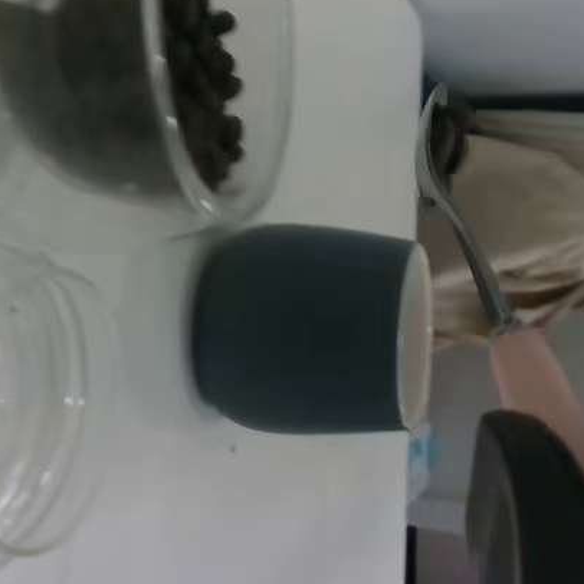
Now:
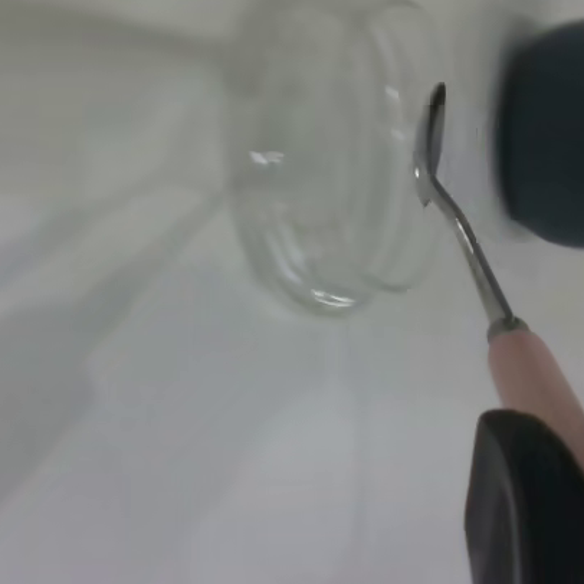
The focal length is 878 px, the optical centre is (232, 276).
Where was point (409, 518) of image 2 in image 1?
out of view
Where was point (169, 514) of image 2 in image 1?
out of view
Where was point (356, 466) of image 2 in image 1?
out of view
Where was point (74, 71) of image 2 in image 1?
out of view
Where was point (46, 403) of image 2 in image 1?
out of view
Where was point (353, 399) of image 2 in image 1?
out of view
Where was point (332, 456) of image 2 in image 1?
out of view
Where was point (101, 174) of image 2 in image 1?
out of view
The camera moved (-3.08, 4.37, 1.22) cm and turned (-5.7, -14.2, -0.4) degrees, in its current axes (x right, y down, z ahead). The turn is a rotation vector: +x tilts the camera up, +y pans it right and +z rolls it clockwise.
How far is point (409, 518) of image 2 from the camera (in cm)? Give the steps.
In image 1: out of view, so can't triangulate
Depth: about 32.3 cm
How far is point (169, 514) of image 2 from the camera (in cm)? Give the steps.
In image 1: out of view, so can't triangulate
Depth: about 20.6 cm
